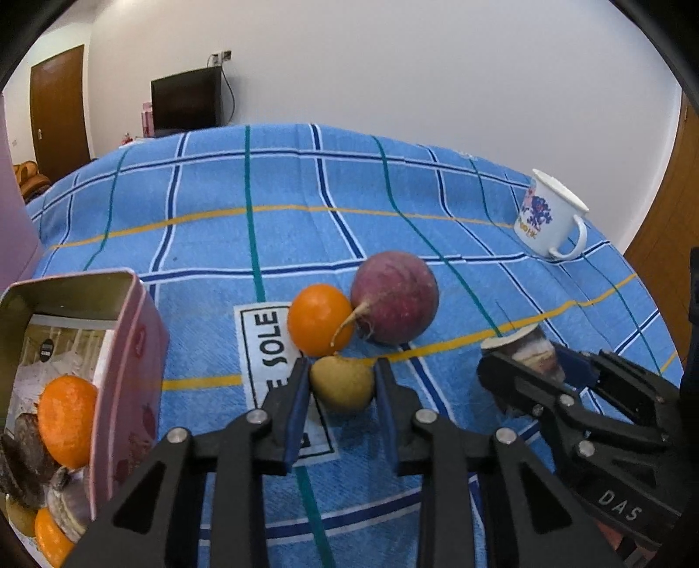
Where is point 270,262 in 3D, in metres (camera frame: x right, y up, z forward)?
(-0.053, 0.026, 0.189)

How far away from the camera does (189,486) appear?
51 mm

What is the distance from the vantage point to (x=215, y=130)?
0.775 feet

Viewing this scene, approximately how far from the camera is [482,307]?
0.618 feet

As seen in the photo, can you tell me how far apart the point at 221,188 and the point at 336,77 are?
1224mm

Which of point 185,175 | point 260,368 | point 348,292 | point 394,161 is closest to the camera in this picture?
point 260,368

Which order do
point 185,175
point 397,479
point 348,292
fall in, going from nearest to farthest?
point 397,479
point 348,292
point 185,175

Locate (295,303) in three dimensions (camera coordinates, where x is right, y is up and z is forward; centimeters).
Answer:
(-2.4, -0.2, 13.4)

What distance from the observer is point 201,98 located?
110.5 cm

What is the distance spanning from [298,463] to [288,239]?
0.162m

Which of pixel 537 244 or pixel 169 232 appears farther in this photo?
pixel 537 244

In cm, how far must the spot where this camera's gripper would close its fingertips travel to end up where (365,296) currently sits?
3.8

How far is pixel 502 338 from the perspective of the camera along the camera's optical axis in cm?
11.9

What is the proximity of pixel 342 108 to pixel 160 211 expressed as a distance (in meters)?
1.239

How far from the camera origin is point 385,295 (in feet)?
0.427

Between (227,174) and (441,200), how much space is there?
0.252 metres

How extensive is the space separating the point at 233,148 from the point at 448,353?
0.278 metres

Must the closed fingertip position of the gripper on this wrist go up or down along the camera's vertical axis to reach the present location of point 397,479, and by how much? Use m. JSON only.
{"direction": "down", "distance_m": 0.049}

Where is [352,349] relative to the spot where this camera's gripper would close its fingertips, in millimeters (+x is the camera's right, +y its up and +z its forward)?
(6, 6, 20)

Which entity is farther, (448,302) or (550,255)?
(550,255)

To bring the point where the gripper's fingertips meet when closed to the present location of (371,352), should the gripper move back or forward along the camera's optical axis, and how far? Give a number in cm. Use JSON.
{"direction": "forward", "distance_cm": 2.1}

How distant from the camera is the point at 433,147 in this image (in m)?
0.313

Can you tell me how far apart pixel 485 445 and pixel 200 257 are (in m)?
0.205

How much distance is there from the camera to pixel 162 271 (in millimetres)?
164

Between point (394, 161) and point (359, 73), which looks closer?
point (394, 161)

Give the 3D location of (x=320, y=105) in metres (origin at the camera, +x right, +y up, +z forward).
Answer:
(-0.111, 0.987, 1.097)

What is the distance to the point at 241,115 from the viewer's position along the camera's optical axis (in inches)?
49.43
